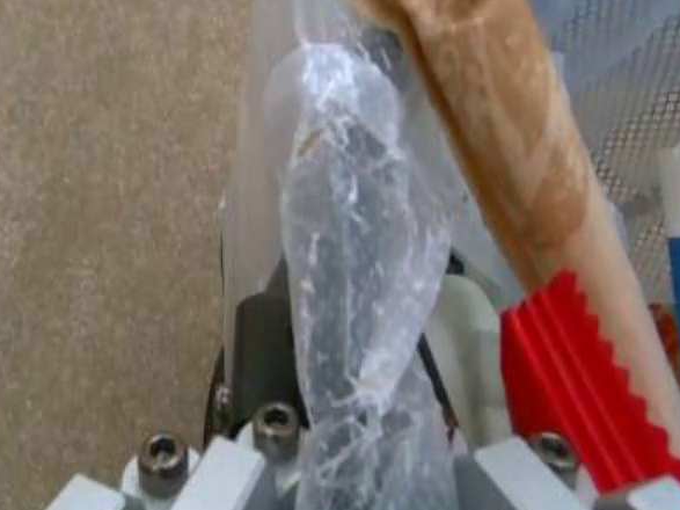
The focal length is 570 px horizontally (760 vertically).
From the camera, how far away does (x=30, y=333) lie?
0.349 meters

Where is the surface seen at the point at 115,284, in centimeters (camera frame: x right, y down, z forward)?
(-15.7, 1.5, 38.4)

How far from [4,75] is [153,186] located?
0.149 meters

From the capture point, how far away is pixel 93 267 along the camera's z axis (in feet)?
1.262

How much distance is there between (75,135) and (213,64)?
0.134 m

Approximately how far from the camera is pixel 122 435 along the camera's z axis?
339mm

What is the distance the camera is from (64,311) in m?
0.363

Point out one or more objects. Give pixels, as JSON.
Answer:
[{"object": "wooden stick", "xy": [507, 136]}, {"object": "serrated red wrapper", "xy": [572, 392]}]

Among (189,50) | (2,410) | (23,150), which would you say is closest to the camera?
(2,410)

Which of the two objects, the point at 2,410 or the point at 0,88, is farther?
the point at 0,88

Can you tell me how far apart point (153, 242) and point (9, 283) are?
10.0 cm

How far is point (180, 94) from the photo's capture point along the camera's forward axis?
0.484m

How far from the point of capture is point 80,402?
339mm

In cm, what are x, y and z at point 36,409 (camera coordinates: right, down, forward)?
(-18.6, 7.1, 32.8)

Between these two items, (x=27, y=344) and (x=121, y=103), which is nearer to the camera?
(x=27, y=344)

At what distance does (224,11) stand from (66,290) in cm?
27.2

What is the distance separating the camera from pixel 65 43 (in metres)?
0.477

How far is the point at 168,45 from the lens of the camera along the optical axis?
0.507 metres
